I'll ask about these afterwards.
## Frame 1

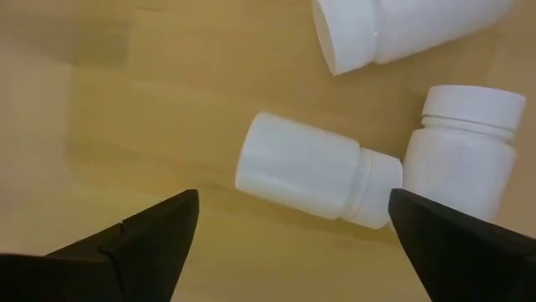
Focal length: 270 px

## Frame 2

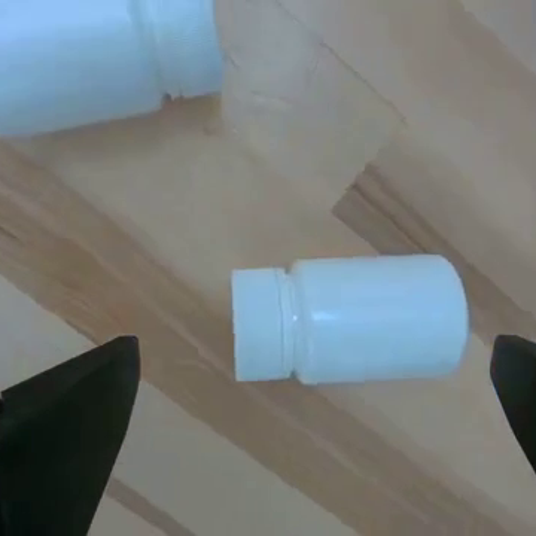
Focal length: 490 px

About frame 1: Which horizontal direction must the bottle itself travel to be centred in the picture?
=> left
